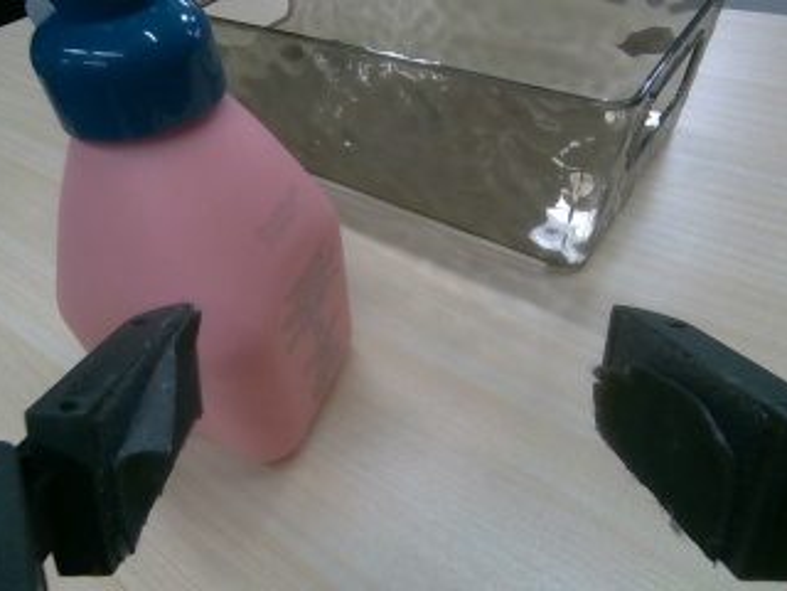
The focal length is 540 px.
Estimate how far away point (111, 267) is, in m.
0.125
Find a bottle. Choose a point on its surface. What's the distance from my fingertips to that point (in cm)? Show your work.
Where the fingertips would meet: at (390, 326), depth ≈ 11.2 cm
Bottle: at (197, 217), depth ≈ 11.9 cm
Forward = object depth − fingertip depth = 11.9 − 11.2 = 0.7 cm
Right of the fingertips ≈ -4.2 cm
Down from the fingertips ≈ -2.4 cm
Straight-line distance = √(forward² + right² + down²) = √(0.7² + (-4.2)² + (-2.4)²) = 4.9 cm
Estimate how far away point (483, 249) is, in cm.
24.4
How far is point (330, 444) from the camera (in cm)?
18.4
